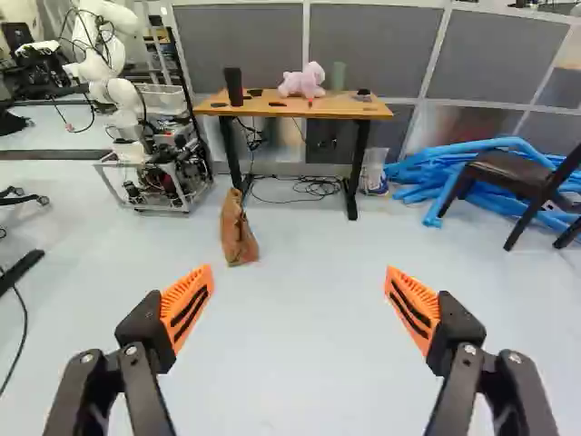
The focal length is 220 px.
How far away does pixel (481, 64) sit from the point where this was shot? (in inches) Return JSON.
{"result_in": 57.1}

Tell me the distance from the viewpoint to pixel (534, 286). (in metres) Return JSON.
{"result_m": 1.140}

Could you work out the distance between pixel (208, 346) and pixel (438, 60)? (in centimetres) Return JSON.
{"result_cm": 219.4}

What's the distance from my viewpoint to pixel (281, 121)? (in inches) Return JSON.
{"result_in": 67.8}

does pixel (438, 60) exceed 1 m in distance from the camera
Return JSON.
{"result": true}

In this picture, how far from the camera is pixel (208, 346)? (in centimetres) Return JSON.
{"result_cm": 92.0}

